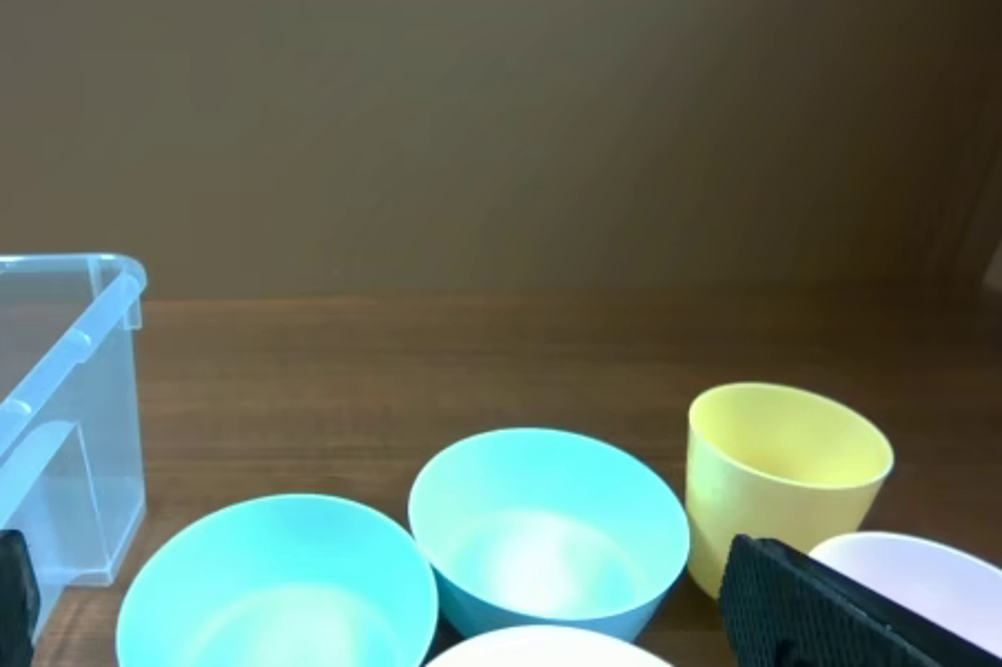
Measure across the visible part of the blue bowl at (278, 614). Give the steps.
Real span ≈ 11.8 cm
Edge pixels: (125, 600), (435, 600)
Apparent span = 435 − 125 = 310 px
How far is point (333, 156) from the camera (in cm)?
58.8
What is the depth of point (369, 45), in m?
0.552
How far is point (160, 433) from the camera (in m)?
0.452
